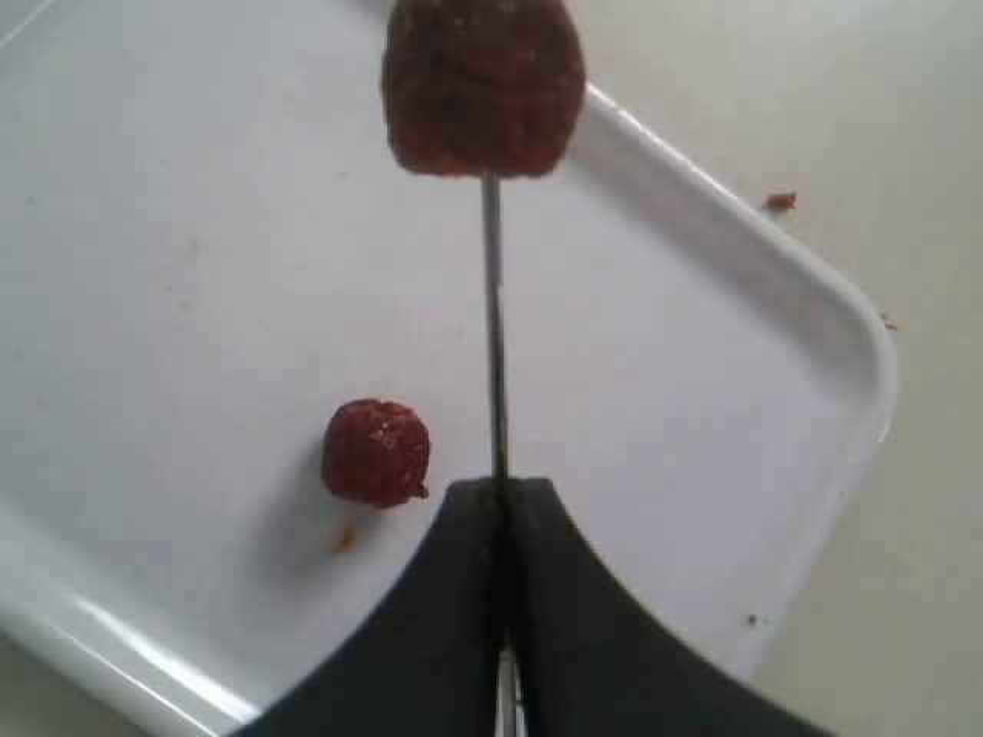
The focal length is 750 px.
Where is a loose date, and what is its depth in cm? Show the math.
Position in the image: (377, 452)
Endpoints: (323, 451), (427, 455)
Size in pixels = sqrt((427 - 323)^2 + (455 - 451)^2) = 104 px
Physical size ≈ 2.5 cm
Depth = focal length * physical size / size in pixels = 750 * 2.5 / 104 = 18.0 cm
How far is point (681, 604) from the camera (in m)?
0.21
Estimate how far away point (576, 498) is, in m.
0.21
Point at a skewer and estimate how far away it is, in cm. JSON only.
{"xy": [492, 307], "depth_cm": 20.8}
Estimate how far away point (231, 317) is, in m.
0.20
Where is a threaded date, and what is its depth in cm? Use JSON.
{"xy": [484, 85], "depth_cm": 9.3}
